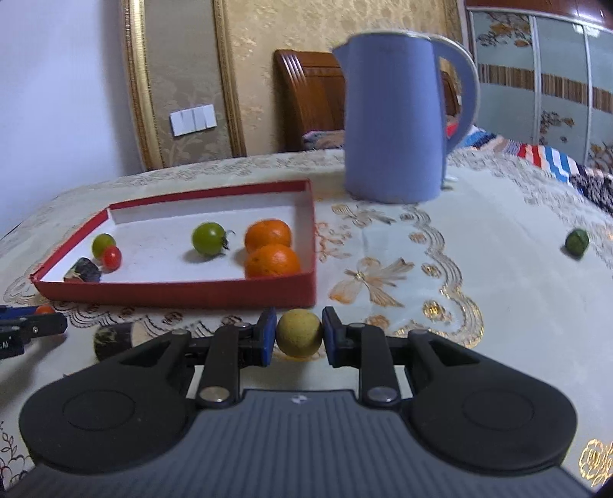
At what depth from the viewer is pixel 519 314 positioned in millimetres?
173

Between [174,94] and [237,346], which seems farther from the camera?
[174,94]

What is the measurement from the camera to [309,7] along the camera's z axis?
108.5cm

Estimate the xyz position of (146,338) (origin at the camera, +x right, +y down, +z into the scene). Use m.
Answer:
(-0.114, 0.071, 0.182)

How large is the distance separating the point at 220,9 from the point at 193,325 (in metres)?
1.180

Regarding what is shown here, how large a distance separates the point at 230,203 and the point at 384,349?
0.330m

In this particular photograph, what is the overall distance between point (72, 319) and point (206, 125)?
0.955 meters

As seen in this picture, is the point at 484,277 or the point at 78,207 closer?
the point at 484,277

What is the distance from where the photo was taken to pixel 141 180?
62.6 cm

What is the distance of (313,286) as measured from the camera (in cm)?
20.7

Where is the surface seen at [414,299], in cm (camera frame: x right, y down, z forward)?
(9.1, 4.4, 20.9)

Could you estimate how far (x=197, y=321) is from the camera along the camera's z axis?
0.211 m

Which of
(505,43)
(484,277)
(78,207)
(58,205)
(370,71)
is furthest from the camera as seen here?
(505,43)

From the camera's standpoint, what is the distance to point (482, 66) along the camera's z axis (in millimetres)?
2376

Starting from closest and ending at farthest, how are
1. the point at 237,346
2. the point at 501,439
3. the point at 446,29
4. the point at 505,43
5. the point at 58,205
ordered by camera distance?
the point at 501,439, the point at 237,346, the point at 58,205, the point at 446,29, the point at 505,43

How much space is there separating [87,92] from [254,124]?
2.414 feet

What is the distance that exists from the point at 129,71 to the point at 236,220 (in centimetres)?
85.5

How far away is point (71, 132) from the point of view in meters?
0.741

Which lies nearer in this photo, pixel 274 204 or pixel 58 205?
pixel 274 204

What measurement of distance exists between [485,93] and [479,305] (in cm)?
362.2

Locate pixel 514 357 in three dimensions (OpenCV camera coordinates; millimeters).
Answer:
(148, 79, 143)

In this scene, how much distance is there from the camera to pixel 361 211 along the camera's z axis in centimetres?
34.9

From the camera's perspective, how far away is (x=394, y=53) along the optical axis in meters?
0.281
